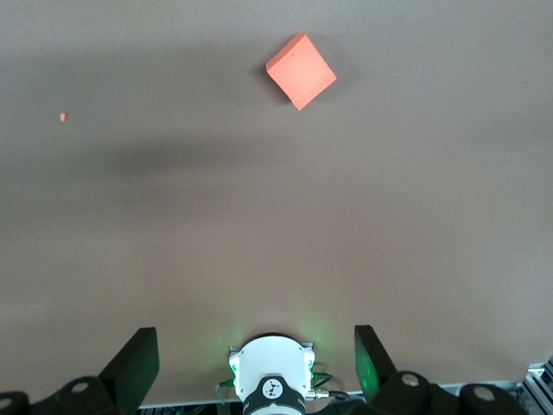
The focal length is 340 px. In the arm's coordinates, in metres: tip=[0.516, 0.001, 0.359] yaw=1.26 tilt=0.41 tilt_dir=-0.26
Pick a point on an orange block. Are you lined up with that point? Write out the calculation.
Orange block: at (298, 68)
Where the gripper would land: (261, 122)
Error right in the image: about 0.046 m
Error up in the image: about 0.079 m
Image right, in the arm's axes = (cos(yaw), sin(yaw)) = (cos(1.26), sin(1.26)) = (0.306, 0.952)
Image up, in the arm's axes = (-sin(yaw), cos(yaw)) = (-0.952, 0.306)
Move = error right * image right + error up * image up = 0.046 * (0.306, 0.952) + 0.079 * (-0.952, 0.306) = (-0.061, 0.068) m
New position = tip + move = (0.516, 0.001) + (-0.061, 0.068) = (0.455, 0.069) m
Length of the move = sqrt((-0.061)^2 + 0.068^2) = 0.091 m
Lined up (within 0.02 m)? 0.091 >= 0.02, so no
